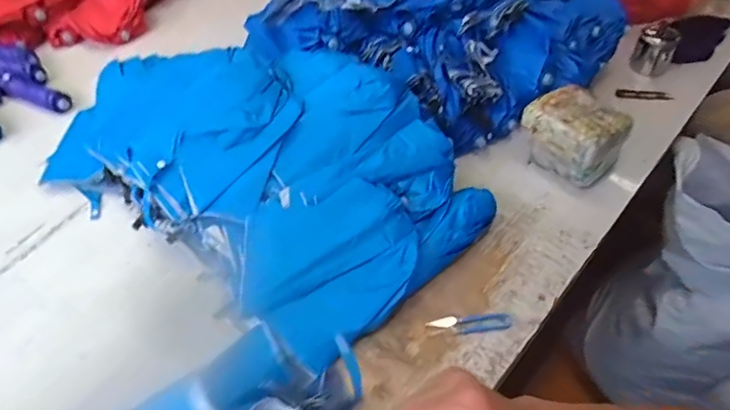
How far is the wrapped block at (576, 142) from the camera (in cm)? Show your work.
Endpoints: (523, 110), (617, 159)
Real size ≈ 18.9 cm
Size in pixels = √((617 - 523)² + (159 - 110)²) = 106 px
Focal length ≈ 480 px
Depth = focal length · real size / size in pixels = 480 · 18.9 / 106 = 85.6 cm
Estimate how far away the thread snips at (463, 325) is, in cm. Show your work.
Endpoints: (426, 327), (512, 321)
Real size ≈ 12.5 cm
Size in pixels = √((512 - 426)² + (327 - 321)²) = 86 px
Depth = focal length · real size / size in pixels = 480 · 12.5 / 86 = 69.8 cm
